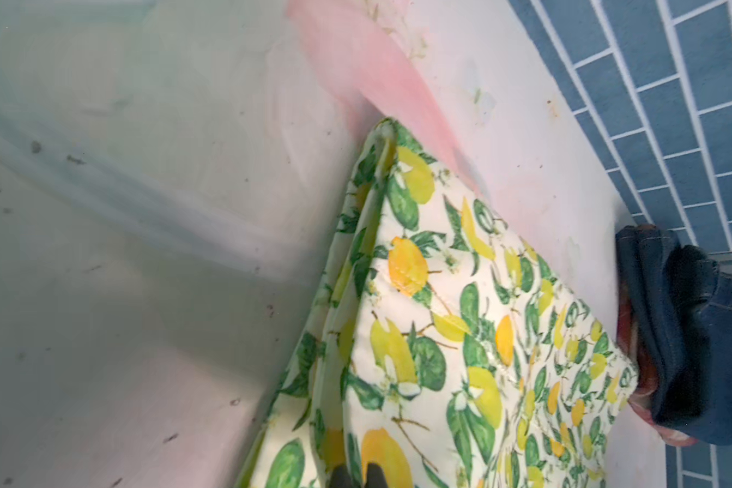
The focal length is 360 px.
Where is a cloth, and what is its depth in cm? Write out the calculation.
Position in the image: (701, 309)
Endpoints: (662, 425), (698, 248)
Size in the image = √((698 − 662)² + (425 − 248)²) = 181 px
Physical size ≈ 20.7 cm
Distance from the camera = focal length × physical size ÷ size in the image = 360 × 20.7 ÷ 181 = 41.2 cm
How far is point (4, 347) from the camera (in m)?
0.095
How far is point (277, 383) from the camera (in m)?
0.144
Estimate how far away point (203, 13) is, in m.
0.138
